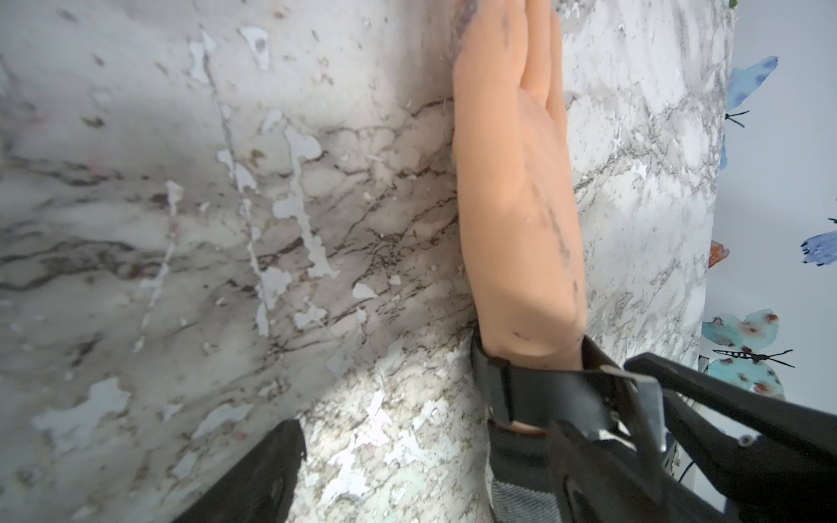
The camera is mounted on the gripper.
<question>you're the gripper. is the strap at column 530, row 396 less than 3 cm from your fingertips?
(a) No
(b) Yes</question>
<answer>a</answer>
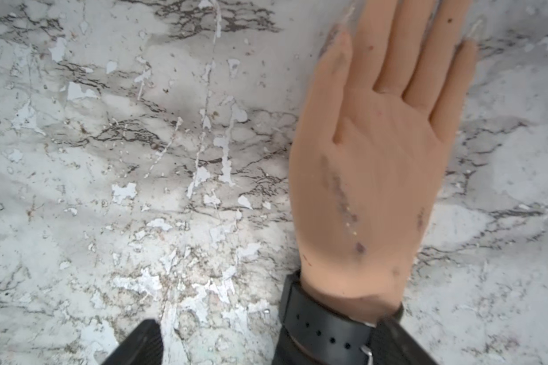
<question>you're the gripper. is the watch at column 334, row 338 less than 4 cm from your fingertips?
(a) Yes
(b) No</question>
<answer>b</answer>
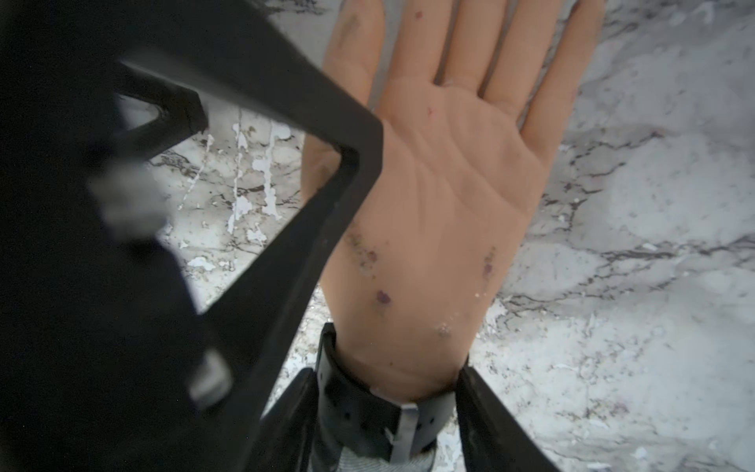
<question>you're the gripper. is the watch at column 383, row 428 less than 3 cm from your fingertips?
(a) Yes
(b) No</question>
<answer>a</answer>
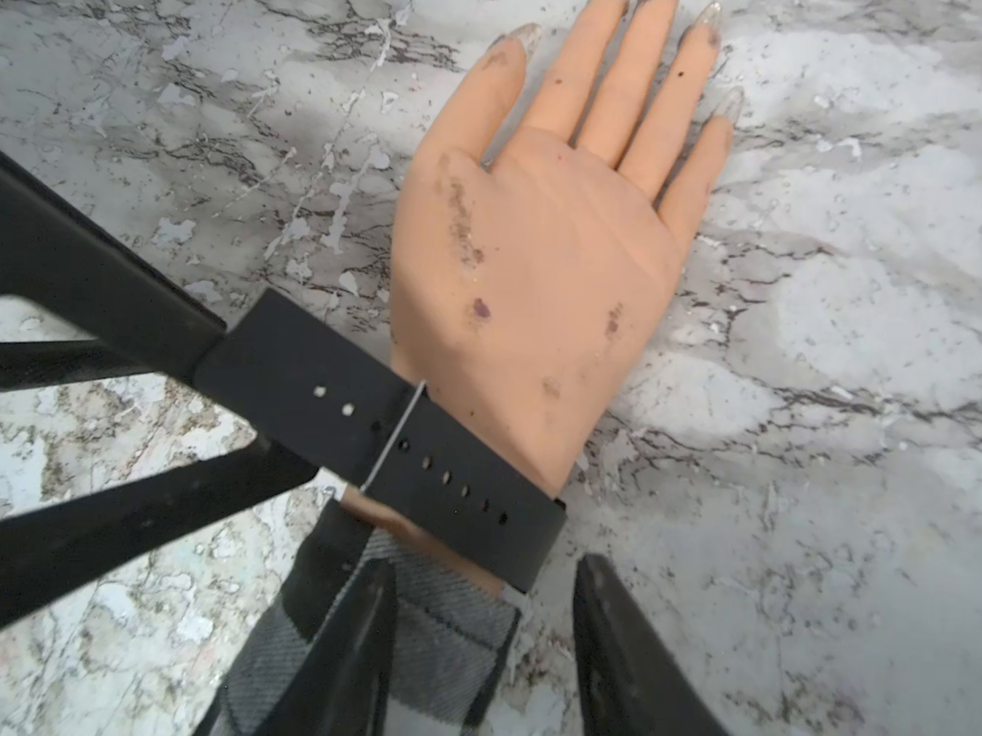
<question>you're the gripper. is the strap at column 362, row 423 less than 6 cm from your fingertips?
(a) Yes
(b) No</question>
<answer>a</answer>
